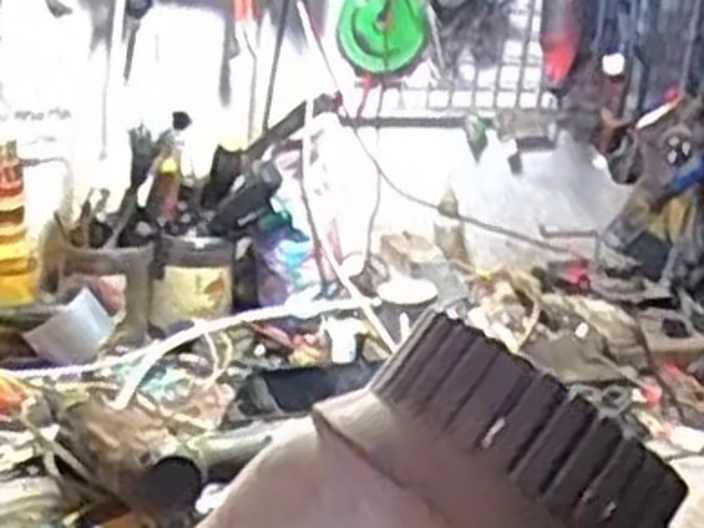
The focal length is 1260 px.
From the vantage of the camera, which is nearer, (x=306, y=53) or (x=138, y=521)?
(x=138, y=521)

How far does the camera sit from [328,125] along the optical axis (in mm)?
1216

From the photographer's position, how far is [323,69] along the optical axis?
120.7 centimetres

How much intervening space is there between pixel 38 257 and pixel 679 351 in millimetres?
590

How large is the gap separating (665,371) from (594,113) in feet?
1.043

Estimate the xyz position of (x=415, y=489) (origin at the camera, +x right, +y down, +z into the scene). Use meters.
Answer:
(0.011, 0.037, 0.213)

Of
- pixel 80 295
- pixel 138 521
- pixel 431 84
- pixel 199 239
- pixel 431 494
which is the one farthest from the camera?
pixel 431 84

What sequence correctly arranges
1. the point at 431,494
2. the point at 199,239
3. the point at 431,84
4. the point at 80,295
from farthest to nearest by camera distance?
the point at 431,84
the point at 199,239
the point at 80,295
the point at 431,494

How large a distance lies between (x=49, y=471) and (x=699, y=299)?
26.84 inches

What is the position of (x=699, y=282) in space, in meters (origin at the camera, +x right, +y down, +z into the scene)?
(0.350, 0.019, 1.264)

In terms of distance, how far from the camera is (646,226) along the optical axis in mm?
1350

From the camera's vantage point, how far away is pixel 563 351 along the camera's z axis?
113.5cm

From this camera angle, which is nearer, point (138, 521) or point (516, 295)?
point (138, 521)

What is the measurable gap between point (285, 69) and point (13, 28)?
0.837ft

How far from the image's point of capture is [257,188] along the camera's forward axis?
1.148 m

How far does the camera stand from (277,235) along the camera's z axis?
1151 mm

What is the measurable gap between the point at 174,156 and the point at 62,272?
0.137 m

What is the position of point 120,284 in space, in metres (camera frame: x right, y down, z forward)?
(-0.204, 0.018, 1.127)

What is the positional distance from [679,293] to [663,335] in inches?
3.05

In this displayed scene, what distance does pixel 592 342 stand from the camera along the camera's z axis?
3.781 feet

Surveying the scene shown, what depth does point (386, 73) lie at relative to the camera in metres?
1.238

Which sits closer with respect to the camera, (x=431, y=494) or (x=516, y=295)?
(x=431, y=494)

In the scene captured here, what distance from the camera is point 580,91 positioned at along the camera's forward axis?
133.3 cm
